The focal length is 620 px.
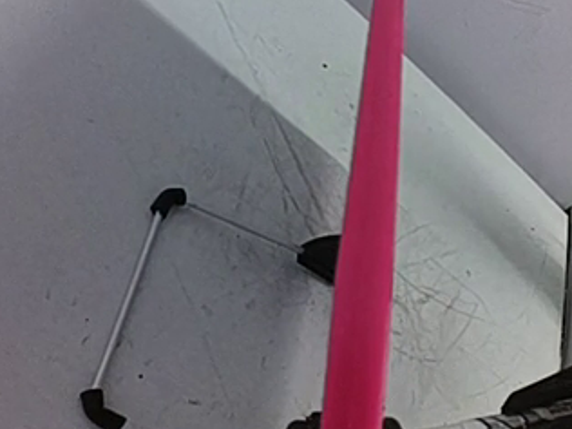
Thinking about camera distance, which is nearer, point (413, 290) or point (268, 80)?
point (413, 290)

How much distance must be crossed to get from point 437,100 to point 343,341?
61.4 centimetres

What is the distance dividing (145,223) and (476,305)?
29.0 centimetres

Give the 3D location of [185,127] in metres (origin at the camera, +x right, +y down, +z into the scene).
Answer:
(-0.070, -0.059, 0.419)

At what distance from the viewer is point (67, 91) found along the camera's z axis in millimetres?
376

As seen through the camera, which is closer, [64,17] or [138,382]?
[138,382]

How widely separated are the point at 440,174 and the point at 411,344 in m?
0.20

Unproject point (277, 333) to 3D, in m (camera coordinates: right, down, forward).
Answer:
(-0.006, 0.073, 0.376)

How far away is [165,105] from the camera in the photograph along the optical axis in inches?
16.47

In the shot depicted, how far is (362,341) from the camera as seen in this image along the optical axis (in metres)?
0.08

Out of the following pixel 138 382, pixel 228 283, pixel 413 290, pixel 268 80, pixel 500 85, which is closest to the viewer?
pixel 138 382

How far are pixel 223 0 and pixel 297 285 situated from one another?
26.9cm

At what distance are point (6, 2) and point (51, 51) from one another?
0.169 feet

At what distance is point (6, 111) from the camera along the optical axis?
13.40 inches

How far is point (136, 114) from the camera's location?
1.312 feet

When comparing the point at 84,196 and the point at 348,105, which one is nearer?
the point at 84,196

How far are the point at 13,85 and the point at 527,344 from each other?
18.04 inches

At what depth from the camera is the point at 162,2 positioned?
0.47m

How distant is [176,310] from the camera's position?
1.128ft

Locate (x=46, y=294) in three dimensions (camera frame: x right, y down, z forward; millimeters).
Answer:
(-124, 43, 304)

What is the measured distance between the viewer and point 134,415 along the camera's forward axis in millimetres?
298

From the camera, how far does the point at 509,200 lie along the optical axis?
24.91 inches

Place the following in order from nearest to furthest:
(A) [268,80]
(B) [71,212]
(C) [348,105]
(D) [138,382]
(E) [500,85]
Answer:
(D) [138,382] → (B) [71,212] → (A) [268,80] → (C) [348,105] → (E) [500,85]
